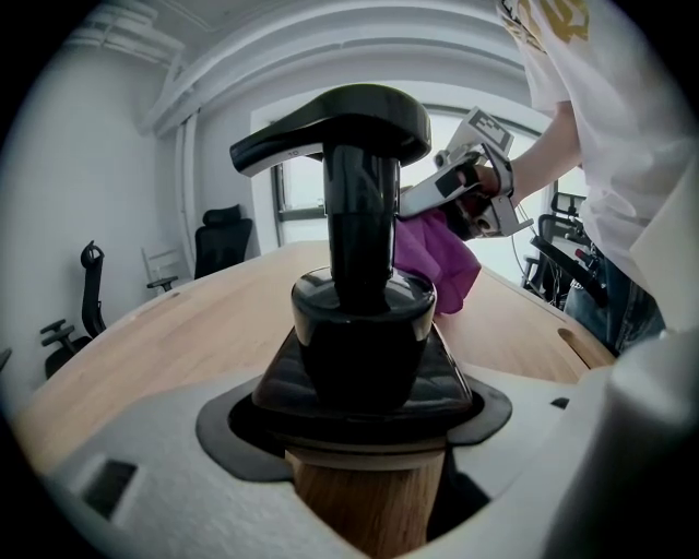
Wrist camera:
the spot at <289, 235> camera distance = 1477 millimeters
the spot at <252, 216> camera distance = 1141 millimeters
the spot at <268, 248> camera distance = 1316 millimeters
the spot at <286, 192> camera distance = 1343 millimeters
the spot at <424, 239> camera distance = 152 millimeters
